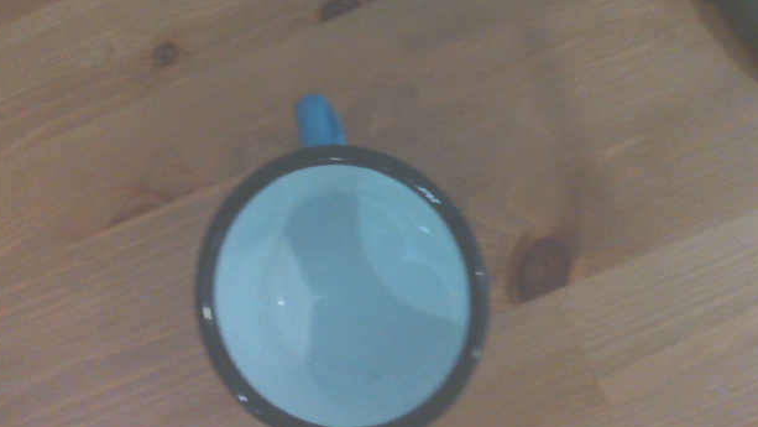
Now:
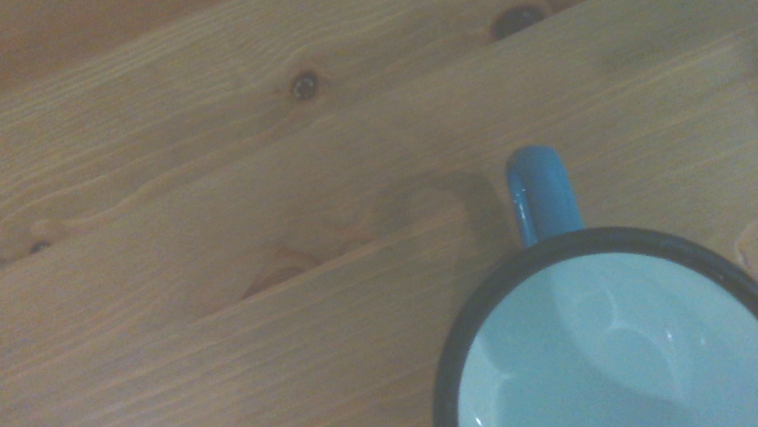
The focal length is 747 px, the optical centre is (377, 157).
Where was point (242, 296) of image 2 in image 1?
[106, 225]
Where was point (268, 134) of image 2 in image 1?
[134, 94]
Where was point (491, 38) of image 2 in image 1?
[317, 21]
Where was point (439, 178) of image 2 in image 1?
[271, 134]
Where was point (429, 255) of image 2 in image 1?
hidden
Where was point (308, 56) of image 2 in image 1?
[169, 31]
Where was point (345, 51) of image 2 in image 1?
[200, 28]
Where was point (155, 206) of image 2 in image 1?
[39, 150]
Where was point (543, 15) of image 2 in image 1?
[360, 3]
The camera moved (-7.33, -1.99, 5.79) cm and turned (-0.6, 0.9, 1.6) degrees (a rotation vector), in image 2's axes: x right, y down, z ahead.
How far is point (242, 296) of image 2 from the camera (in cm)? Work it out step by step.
Same point in image 1: (106, 225)
Lens distortion: small
With the camera's turn undone = (106, 225) rotated by (0.6, -0.9, -1.6) degrees = (95, 225)
Parallax in x = 95 - 242 = -147 px
Pixels from centre = 95 - 377 = -282 px
Depth = (focal length × move right - pixels from centre × move ahead) / parallax = (747 × (-7.33) - (-282) × 5.79) / (-147) = (-5475.51 - (-1632.78)) / (-147) = -3842.73 / (-147) = 26.1 cm
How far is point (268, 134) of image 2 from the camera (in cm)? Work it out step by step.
Same point in image 1: (134, 94)
Lens distortion: small
With the camera's turn undone = (134, 94) rotated by (0.6, -0.9, -1.6) degrees = (119, 93)
Parallax in x = 119 - 268 = -149 px
Pixels from centre = 119 - 377 = -258 px
Depth = (focal length × move right - pixels from centre × move ahead) / parallax = (747 × (-7.33) - (-258) × 5.79) / (-149) = (-5475.51 - (-1493.82)) / (-149) = -3981.69 / (-149) = 26.7 cm
